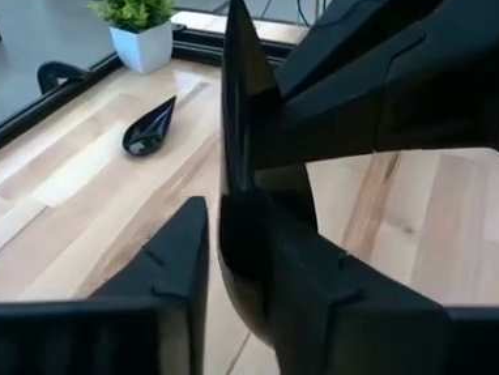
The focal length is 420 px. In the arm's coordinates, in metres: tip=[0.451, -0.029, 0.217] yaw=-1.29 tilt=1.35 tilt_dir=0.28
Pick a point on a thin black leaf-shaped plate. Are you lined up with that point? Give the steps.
Thin black leaf-shaped plate: pixel (242, 101)
Where the gripper would land if it went straight down: (234, 217)
Offset right in the picture ≈ 0.001 m
Offset up in the picture ≈ 0.012 m
Picture right, in the arm's axes = (cos(yaw), sin(yaw)) = (cos(-1.29), sin(-1.29)) = (0.277, -0.961)
Picture up, in the arm's axes = (-sin(yaw), cos(yaw)) = (0.961, 0.277)
Move = offset right × picture right + offset up × picture up = 0.001 × (0.277, -0.961) + 0.012 × (0.961, 0.277) = (0.012, 0.002) m
Goal = tip + move = (0.451, -0.029) + (0.012, 0.002) = (0.463, -0.027) m
Length of the move = √(0.012² + 0.002²) = 0.012 m
Lined up (within 0.02 m)? 0.012 < 0.02, so yes
